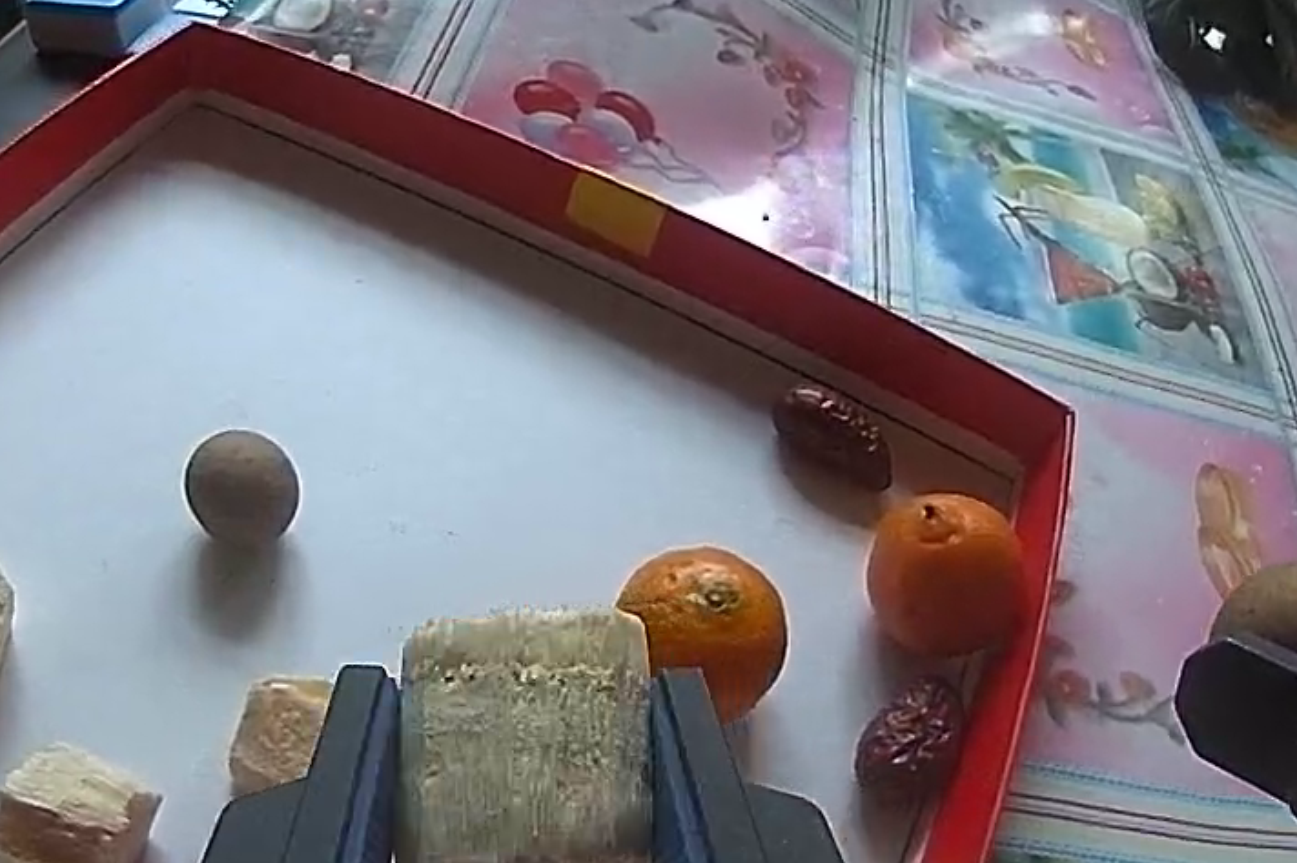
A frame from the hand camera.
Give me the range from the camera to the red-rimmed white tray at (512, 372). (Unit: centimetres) 26.4cm
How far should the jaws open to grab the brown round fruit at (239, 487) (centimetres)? 2.2cm
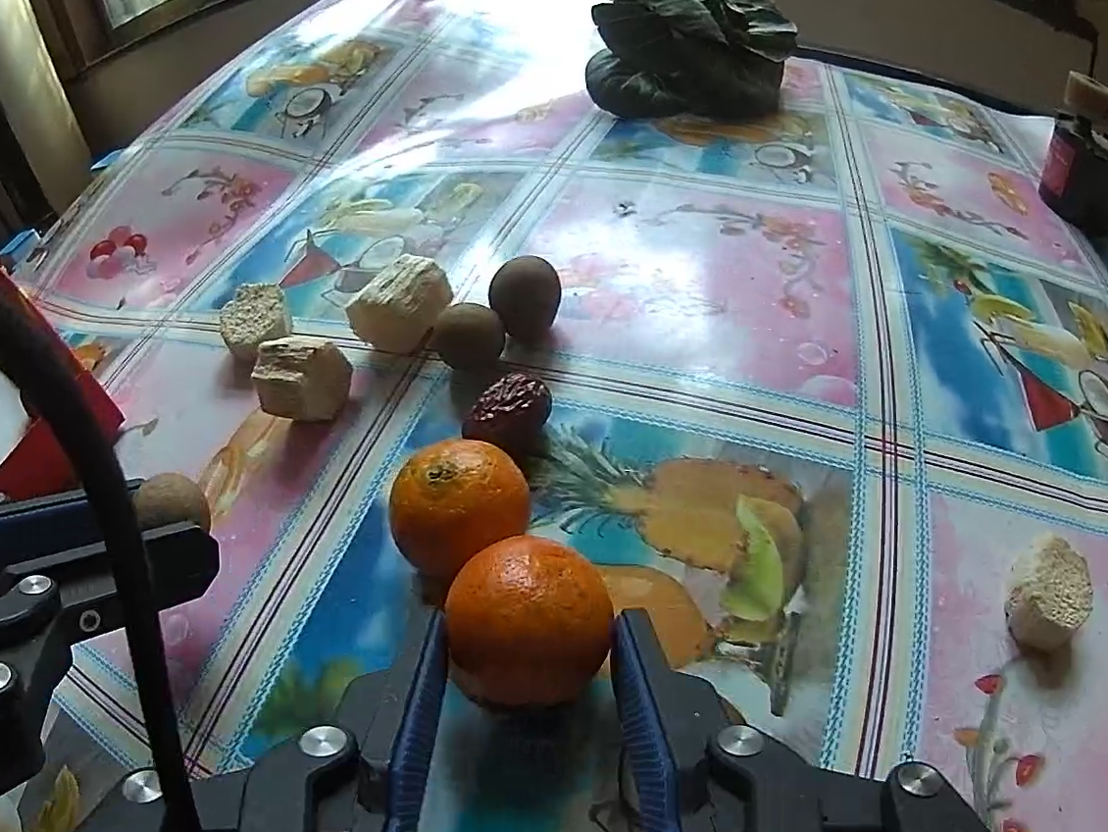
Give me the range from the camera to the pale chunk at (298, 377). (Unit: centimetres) 16.8cm
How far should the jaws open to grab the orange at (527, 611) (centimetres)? 3.2cm
